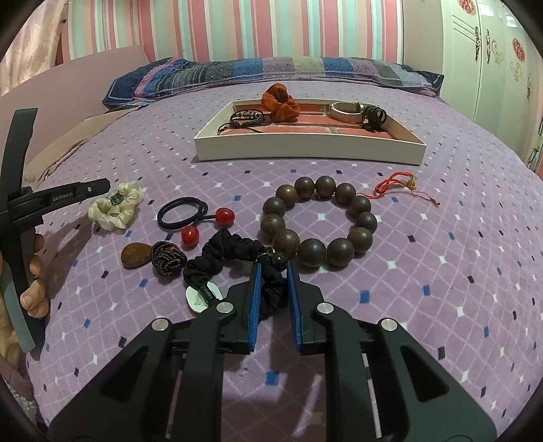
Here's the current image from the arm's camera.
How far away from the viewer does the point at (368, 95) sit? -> ~623 mm
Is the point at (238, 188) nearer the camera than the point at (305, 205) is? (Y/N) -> N
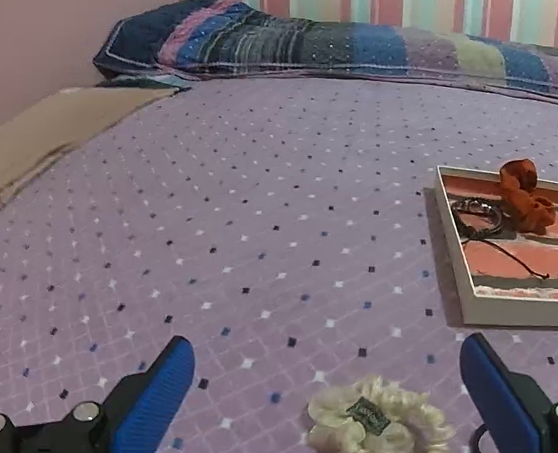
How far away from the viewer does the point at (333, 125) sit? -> ~666 mm
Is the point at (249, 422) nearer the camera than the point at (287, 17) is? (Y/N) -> Y
